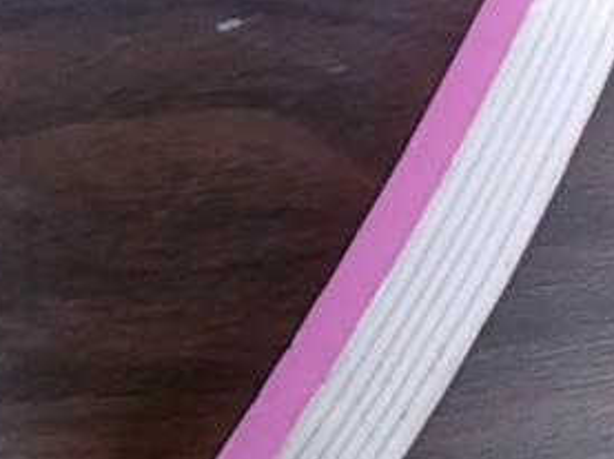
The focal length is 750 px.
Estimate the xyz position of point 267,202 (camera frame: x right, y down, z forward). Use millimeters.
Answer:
(-5, -4, 102)

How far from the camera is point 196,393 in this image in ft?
0.336

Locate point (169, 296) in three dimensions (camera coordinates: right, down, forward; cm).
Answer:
(-1.8, 0.9, 10.0)

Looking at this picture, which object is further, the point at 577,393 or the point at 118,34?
the point at 577,393

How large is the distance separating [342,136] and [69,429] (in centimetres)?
5.6

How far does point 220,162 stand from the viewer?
0.329 feet

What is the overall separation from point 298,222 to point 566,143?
0.123 ft

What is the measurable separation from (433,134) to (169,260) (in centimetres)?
3.9

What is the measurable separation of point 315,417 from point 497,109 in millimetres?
42

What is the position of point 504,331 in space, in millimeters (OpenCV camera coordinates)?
(30, 16, 112)

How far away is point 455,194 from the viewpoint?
0.088 meters

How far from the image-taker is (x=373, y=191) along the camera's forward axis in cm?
10.5

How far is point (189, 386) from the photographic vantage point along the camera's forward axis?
102 millimetres

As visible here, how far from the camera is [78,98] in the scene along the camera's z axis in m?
0.095

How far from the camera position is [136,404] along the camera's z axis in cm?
10.1

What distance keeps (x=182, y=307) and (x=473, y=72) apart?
5.0 centimetres

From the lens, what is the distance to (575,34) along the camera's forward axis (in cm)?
9.0

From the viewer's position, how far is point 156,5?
3.80 inches

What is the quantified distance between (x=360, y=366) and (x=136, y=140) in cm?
4.1
